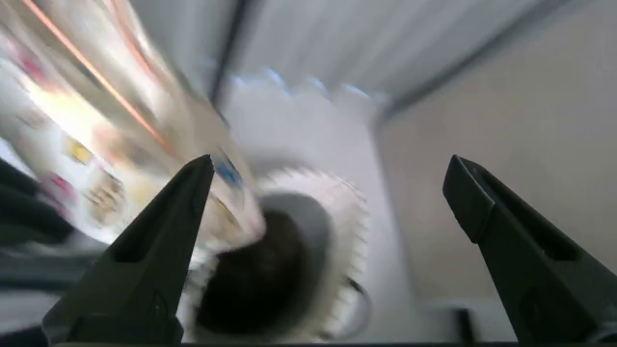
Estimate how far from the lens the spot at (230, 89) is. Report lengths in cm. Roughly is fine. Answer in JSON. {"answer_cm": 127}
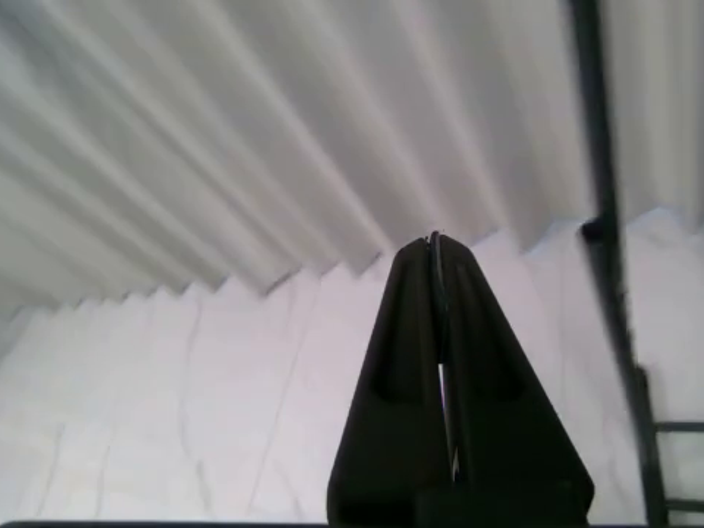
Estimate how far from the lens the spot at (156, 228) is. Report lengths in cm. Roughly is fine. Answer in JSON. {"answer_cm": 166}
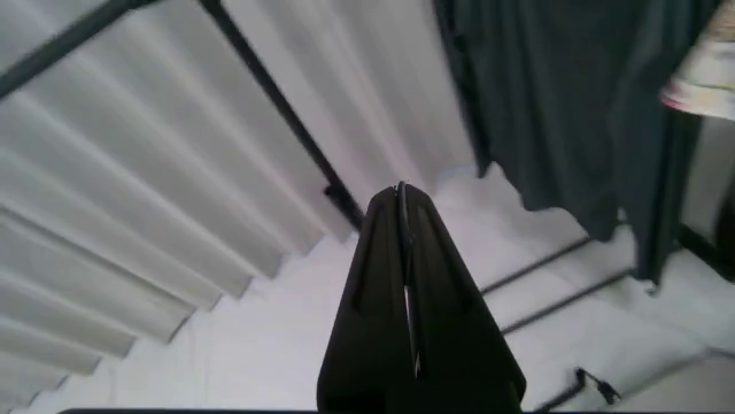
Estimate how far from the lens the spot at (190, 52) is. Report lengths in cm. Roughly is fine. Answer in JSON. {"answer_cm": 102}
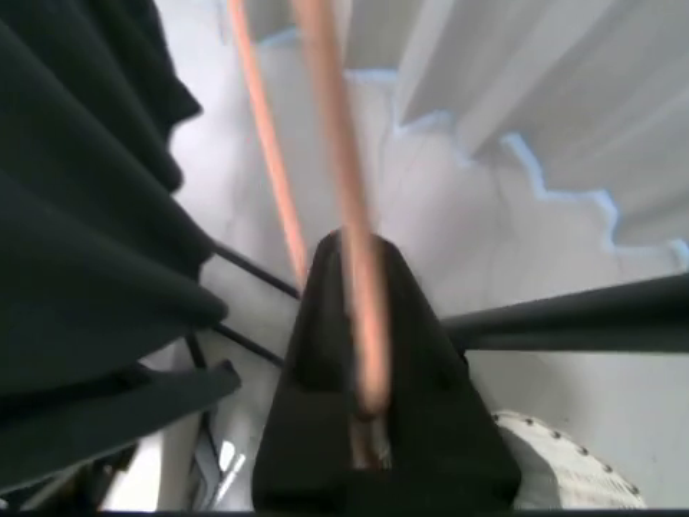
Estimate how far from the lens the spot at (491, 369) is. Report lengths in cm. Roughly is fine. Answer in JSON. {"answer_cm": 107}
